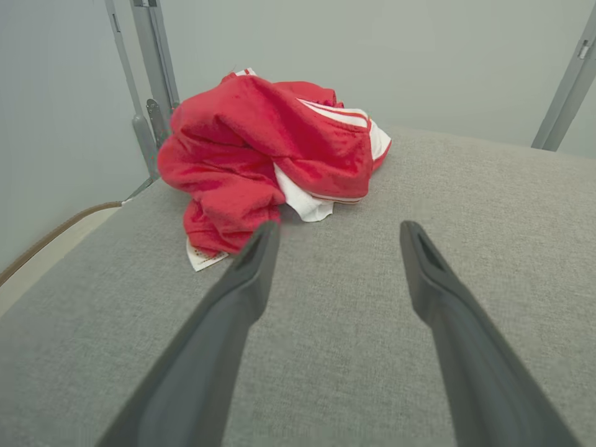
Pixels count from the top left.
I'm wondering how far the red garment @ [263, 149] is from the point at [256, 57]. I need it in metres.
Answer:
0.608 meters
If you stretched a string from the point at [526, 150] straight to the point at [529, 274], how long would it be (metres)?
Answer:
0.290 meters
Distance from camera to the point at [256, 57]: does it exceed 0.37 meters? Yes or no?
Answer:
Yes
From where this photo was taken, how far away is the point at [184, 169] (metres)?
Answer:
0.259 meters
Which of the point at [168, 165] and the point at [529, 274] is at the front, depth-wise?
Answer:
The point at [529, 274]
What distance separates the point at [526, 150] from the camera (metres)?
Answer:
0.407 meters
